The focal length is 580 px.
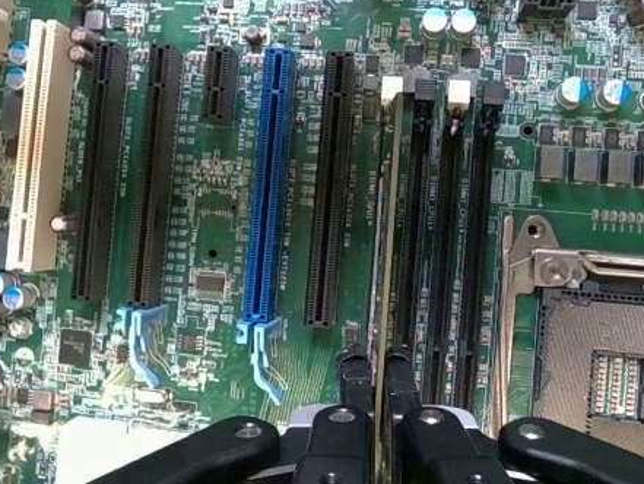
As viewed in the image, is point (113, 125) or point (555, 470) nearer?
point (555, 470)

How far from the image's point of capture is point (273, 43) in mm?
196

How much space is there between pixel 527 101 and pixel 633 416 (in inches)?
4.12

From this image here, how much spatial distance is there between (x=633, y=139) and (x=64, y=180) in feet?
0.633

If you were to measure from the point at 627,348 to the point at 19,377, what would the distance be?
0.206 meters

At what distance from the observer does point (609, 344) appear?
0.181 metres

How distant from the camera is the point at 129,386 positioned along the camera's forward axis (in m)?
0.203

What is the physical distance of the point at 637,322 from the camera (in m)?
0.179

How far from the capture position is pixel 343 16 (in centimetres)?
19.3

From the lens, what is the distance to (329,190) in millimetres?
188

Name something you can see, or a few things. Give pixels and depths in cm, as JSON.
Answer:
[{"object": "ram", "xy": [384, 275], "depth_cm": 18.4}]

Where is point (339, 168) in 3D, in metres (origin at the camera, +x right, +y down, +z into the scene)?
(0.006, -0.024, 0.188)

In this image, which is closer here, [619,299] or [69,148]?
[619,299]

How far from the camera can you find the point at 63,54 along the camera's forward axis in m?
0.194

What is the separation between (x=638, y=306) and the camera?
17.9 centimetres

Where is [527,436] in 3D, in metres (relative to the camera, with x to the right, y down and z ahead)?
(0.037, 0.034, 0.104)

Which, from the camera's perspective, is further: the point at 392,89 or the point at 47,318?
the point at 47,318

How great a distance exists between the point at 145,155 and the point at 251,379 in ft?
0.275
